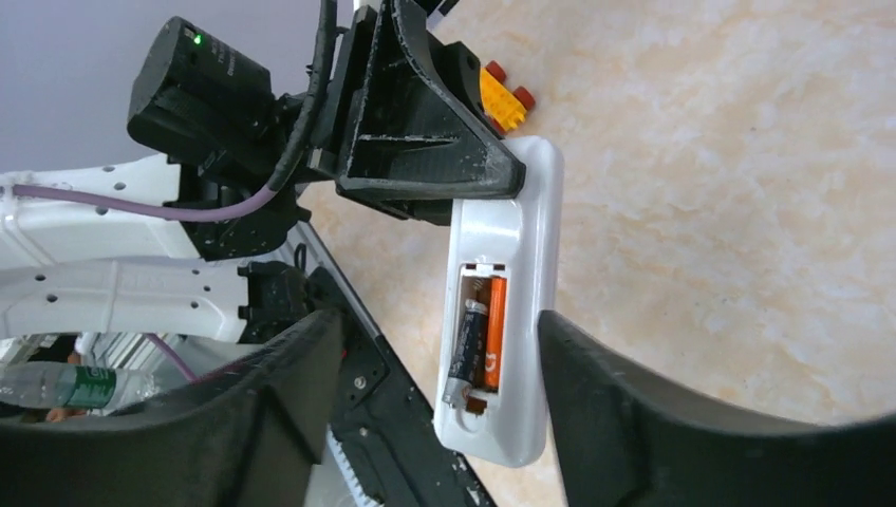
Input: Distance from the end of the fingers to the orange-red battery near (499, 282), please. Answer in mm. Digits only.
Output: 41
